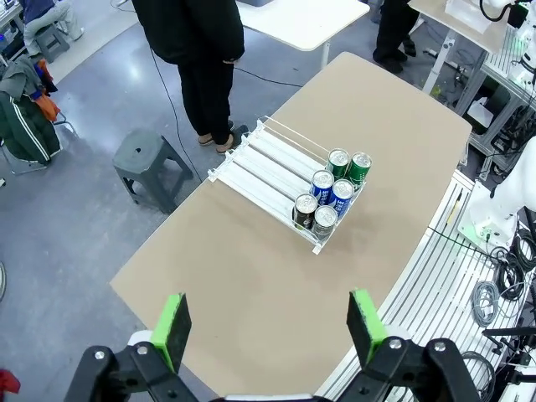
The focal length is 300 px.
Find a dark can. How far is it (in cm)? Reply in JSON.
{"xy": [306, 204], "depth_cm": 68.7}
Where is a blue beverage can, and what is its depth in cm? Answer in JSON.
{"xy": [322, 179], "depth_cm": 69.4}
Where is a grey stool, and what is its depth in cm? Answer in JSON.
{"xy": [140, 157], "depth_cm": 147.4}
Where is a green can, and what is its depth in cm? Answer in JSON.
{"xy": [339, 158], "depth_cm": 71.7}
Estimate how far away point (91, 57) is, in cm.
259.5
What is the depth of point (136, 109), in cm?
219.1
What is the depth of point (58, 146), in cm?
196.8
